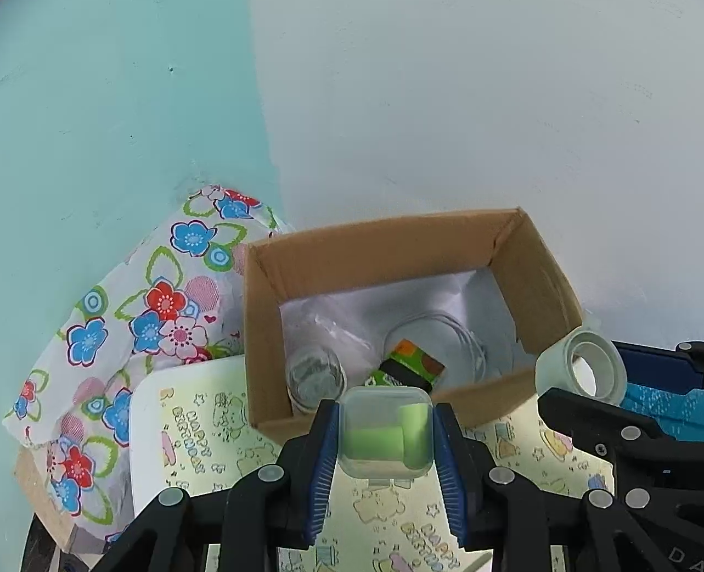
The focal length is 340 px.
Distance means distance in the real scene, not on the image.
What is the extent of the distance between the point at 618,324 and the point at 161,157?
753 millimetres

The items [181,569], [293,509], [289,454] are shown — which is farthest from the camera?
[289,454]

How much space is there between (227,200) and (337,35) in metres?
0.34

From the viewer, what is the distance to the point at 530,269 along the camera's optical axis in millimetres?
258

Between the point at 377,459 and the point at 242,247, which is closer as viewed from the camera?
the point at 377,459

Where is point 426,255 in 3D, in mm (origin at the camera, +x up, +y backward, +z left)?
(27, -287, -64)

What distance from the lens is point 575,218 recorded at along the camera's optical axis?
322 mm

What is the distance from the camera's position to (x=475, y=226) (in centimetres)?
27.0

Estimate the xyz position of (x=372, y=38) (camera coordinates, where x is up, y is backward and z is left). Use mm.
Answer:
(257, -279, -14)

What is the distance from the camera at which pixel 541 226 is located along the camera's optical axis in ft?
1.16

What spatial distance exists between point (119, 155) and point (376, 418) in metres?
0.52

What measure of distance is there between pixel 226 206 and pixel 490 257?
1.402 feet

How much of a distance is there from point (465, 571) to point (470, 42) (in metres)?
0.50

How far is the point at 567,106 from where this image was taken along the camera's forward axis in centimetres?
24.0

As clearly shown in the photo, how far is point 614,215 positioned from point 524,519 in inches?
14.62

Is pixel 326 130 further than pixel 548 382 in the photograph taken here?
Yes

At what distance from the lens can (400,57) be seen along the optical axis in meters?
0.28

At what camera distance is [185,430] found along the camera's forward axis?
1.025ft

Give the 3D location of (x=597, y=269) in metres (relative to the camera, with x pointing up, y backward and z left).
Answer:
(0.029, -0.347, -0.311)

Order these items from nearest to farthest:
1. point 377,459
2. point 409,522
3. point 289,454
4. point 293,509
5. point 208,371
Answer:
point 293,509 → point 289,454 → point 377,459 → point 409,522 → point 208,371

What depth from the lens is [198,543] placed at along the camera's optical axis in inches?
2.38

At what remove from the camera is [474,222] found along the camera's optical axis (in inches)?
10.51

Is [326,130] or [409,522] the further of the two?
[326,130]
